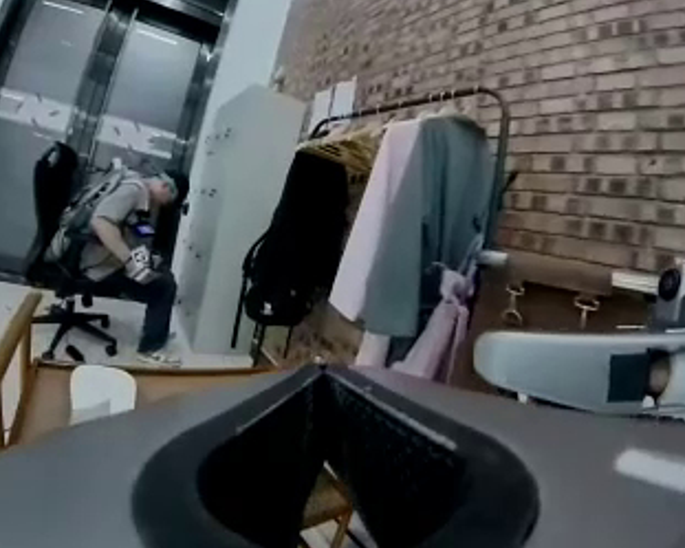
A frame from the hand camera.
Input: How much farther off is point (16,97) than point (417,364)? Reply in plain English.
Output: Looks like 0.9m.
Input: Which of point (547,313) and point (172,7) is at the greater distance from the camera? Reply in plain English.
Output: It's point (172,7).
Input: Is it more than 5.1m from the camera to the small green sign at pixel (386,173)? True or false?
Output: I can't spot any small green sign.
